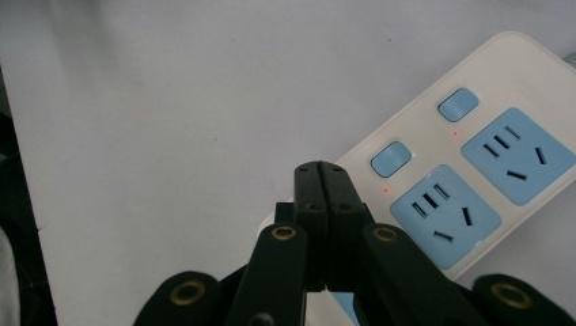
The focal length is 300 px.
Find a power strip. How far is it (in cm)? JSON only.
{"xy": [457, 170], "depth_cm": 13.2}
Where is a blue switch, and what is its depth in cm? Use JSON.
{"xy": [461, 102], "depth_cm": 13.9}
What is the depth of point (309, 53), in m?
0.19
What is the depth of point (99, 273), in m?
0.18
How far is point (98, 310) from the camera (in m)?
0.17
